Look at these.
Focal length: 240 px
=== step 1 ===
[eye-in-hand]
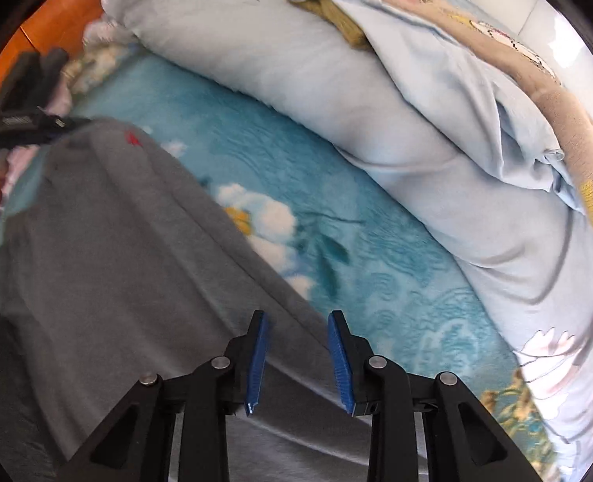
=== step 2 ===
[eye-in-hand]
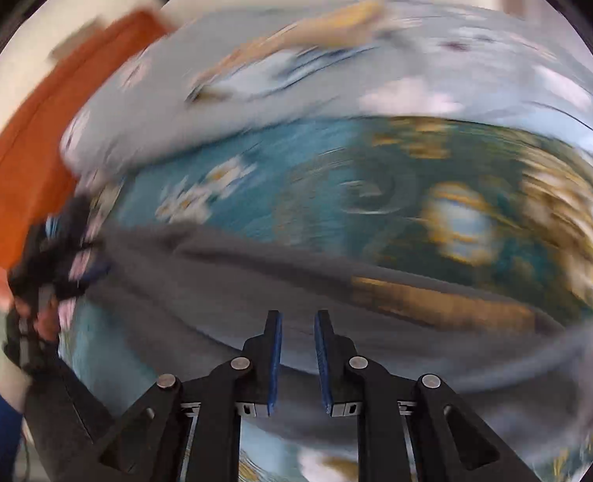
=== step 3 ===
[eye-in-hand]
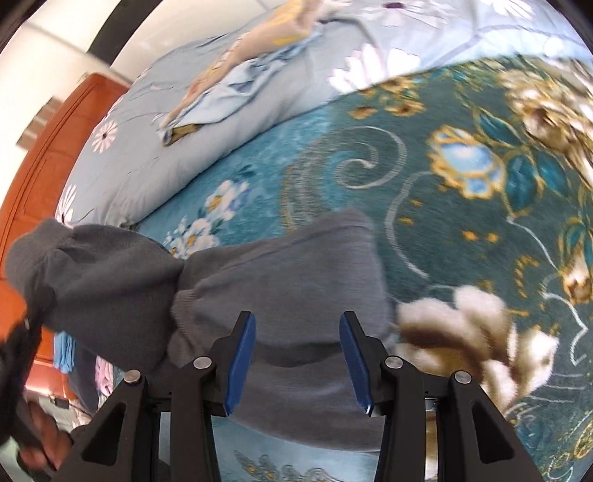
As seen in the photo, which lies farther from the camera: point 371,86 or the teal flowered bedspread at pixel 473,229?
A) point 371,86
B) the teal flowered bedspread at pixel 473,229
A
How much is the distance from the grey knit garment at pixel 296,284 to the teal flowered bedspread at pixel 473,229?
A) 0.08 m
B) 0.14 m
B
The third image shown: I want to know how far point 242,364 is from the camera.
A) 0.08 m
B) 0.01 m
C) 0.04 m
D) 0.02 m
A
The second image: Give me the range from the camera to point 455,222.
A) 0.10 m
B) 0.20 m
B
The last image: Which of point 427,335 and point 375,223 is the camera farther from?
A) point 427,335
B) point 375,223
B
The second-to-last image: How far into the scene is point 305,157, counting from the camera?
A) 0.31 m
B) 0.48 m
A
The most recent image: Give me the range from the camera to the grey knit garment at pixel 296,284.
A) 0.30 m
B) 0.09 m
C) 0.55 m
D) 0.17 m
D
